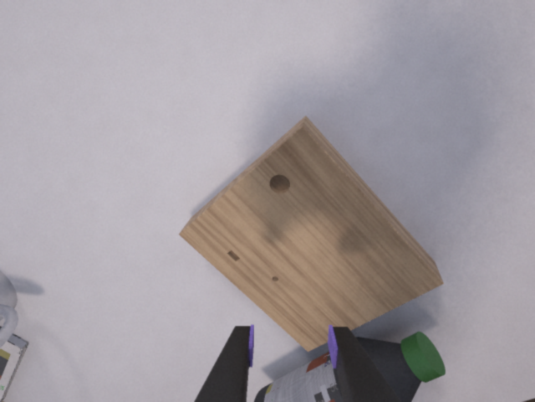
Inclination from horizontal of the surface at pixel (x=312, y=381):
77 degrees
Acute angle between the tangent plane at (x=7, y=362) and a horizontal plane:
0 degrees
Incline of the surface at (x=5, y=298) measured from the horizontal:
90 degrees
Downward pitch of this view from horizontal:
61 degrees
